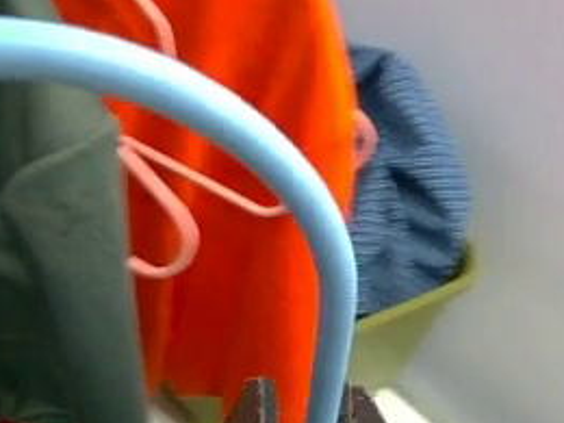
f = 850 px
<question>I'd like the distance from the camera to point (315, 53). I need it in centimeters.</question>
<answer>36.6 centimeters.</answer>
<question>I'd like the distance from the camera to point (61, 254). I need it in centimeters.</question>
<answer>27.6 centimeters.</answer>
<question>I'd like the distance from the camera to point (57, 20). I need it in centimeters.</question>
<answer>25.9 centimeters.</answer>
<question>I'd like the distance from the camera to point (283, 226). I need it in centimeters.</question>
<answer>40.2 centimeters.</answer>
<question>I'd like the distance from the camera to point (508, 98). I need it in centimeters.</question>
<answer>74.3 centimeters.</answer>
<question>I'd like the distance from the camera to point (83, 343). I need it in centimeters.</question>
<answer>29.5 centimeters.</answer>
